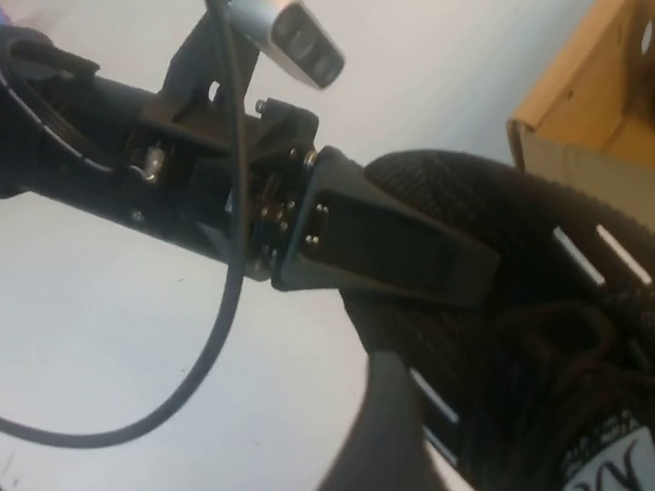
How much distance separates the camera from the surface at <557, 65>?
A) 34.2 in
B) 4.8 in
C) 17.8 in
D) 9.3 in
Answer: C)
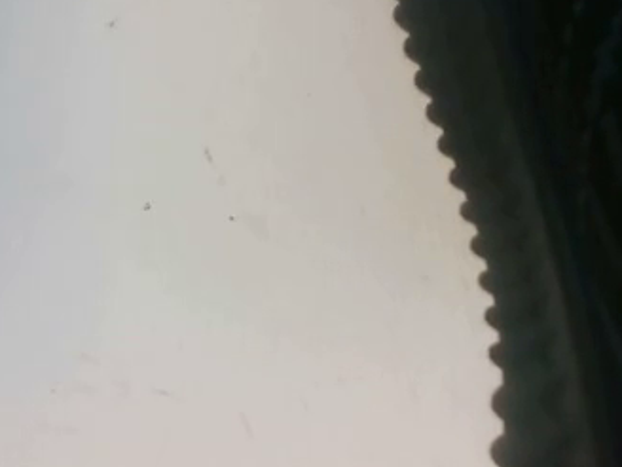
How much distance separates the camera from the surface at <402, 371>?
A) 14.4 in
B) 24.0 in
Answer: A)
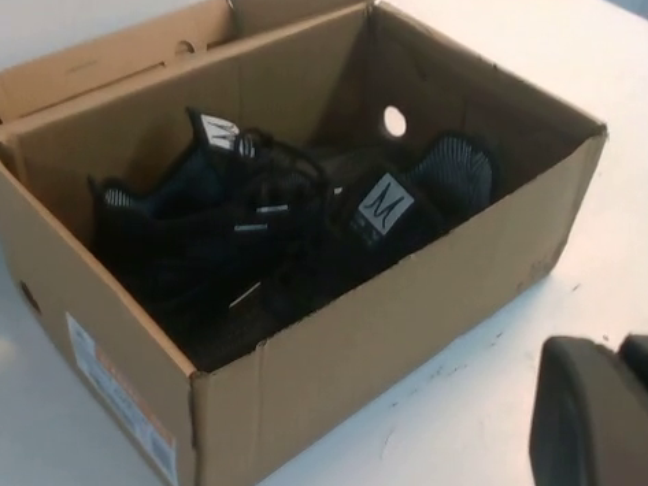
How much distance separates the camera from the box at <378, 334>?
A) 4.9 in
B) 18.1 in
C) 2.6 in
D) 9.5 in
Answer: B)
